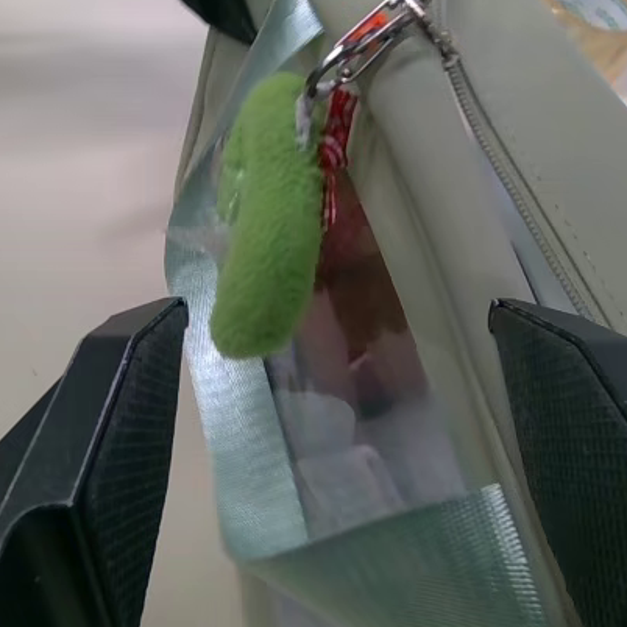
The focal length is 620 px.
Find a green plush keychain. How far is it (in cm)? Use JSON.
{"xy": [272, 175], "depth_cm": 12.9}
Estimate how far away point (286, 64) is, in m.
0.147
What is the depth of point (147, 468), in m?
0.075
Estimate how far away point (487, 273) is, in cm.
10.3
